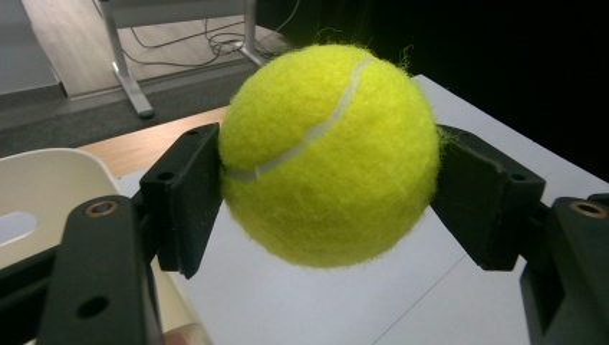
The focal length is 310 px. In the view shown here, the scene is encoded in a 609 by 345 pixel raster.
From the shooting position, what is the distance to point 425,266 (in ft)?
1.088

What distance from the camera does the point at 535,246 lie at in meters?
0.073

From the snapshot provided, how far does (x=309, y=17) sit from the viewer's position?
6.159 ft

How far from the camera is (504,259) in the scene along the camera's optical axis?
79mm

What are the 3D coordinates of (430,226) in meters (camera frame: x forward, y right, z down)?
(0.372, 0.150, 0.064)

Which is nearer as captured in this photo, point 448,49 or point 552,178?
point 552,178

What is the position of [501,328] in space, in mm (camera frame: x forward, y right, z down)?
(297, 190, 150)

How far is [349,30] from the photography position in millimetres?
1661

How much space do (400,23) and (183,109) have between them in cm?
114.0

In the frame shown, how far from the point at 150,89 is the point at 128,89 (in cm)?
12.8

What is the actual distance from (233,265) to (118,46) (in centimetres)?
170.2

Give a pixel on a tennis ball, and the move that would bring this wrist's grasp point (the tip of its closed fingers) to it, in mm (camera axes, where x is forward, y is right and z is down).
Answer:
[329,154], offset (-44, 0, 1)

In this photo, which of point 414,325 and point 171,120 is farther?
point 171,120

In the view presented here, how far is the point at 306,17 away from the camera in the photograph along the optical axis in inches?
74.52

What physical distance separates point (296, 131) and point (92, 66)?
215.5cm

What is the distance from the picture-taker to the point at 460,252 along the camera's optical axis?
35.3cm

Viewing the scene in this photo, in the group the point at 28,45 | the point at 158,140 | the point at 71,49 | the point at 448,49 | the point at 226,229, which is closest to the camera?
the point at 226,229

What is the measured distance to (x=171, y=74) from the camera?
1832 mm
